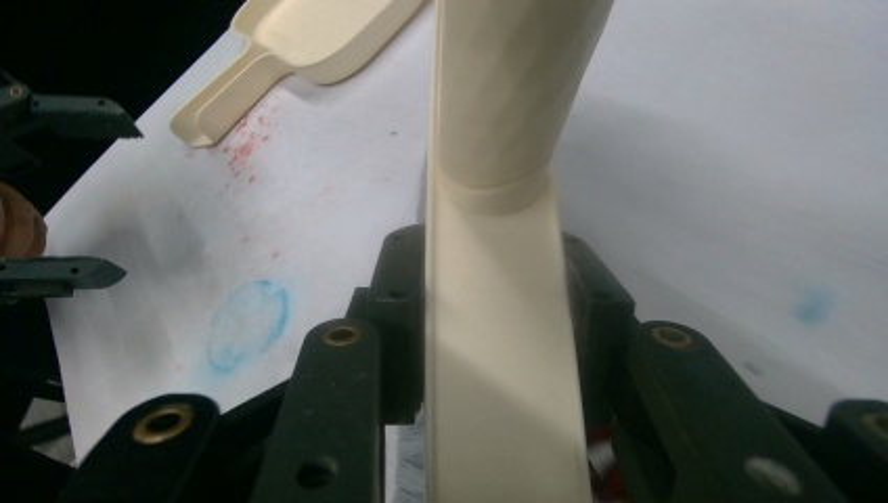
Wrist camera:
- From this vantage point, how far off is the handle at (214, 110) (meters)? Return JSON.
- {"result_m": 0.299}
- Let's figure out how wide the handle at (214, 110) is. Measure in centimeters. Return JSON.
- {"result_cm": 2.9}
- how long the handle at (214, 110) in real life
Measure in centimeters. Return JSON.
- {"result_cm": 8.4}
